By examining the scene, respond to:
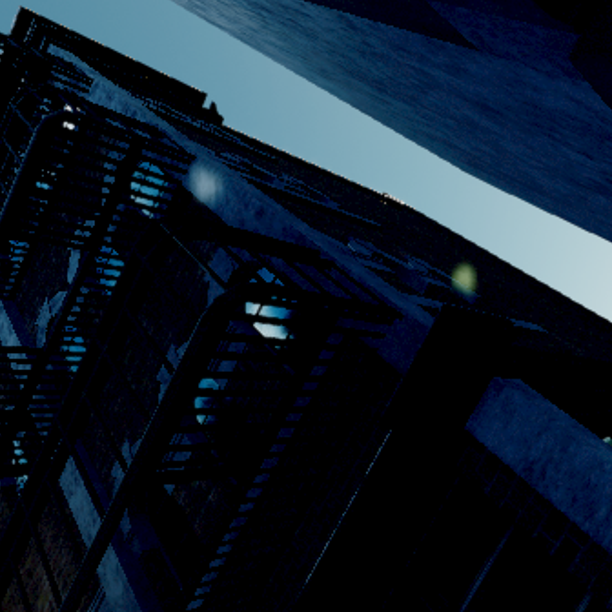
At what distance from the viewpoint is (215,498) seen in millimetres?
4510

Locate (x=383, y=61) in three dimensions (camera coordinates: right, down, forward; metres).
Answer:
(0.69, -2.17, 4.90)

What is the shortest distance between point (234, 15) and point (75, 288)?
14.7ft

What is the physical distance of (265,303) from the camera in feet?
8.80

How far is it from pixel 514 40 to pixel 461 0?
0.31 metres

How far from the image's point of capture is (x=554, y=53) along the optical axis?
2.10 m

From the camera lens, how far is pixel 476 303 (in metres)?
6.20

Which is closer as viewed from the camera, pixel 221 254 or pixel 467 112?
pixel 221 254

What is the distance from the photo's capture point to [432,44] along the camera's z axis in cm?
336

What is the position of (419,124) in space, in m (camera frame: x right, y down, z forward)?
(1.92, -3.05, 9.34)

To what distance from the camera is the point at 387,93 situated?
7293 millimetres

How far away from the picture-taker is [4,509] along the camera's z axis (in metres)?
6.97

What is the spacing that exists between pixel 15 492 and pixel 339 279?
17.5 feet

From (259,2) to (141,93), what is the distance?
443cm

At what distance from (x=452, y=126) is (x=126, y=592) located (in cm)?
597

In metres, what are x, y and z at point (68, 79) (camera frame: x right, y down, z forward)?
(-2.97, -2.88, 7.32)

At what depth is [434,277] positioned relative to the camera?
19.1ft

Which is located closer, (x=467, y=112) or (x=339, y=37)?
(x=339, y=37)

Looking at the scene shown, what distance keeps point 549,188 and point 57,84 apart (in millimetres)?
7347

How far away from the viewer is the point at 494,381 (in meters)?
2.89
